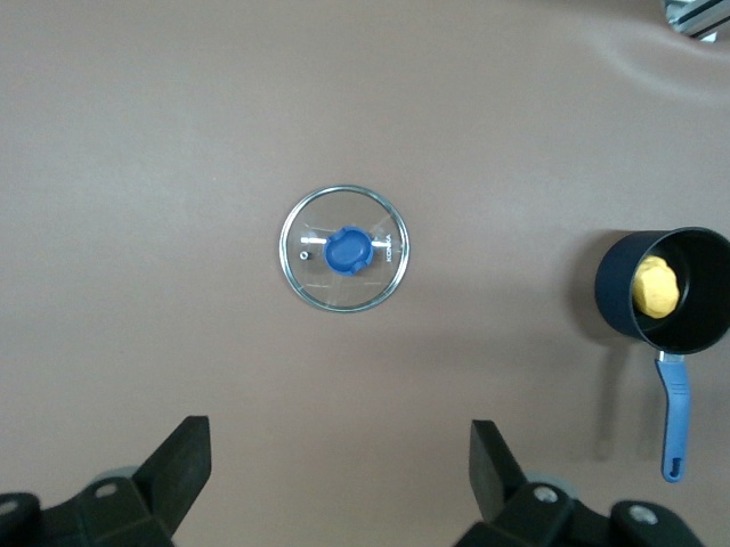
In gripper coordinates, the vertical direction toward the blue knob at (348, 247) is up.
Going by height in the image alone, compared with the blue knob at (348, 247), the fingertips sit lower.
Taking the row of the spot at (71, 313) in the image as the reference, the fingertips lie below it.
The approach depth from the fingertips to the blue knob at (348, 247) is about 39.1 cm.
